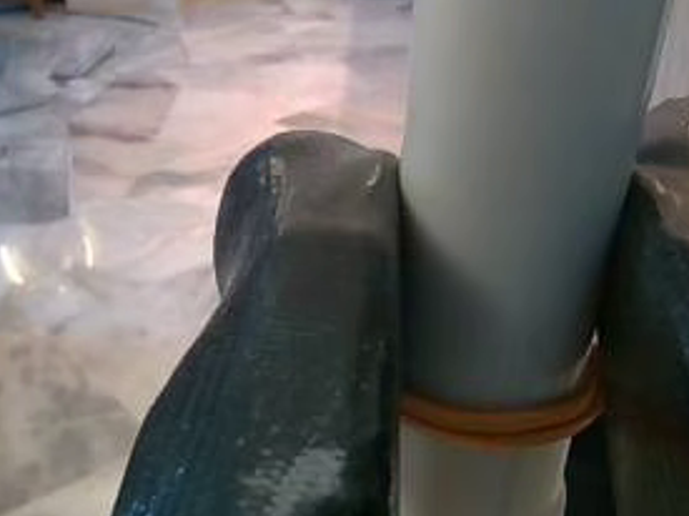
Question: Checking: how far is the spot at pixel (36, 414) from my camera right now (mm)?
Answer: 1415 mm

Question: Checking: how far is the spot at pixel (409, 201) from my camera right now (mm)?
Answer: 88 mm

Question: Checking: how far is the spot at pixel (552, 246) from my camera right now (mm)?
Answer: 84 mm

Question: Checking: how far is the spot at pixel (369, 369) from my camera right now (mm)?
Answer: 67 mm

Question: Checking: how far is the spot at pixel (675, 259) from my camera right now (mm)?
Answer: 76 mm

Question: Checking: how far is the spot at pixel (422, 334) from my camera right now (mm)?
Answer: 92 mm

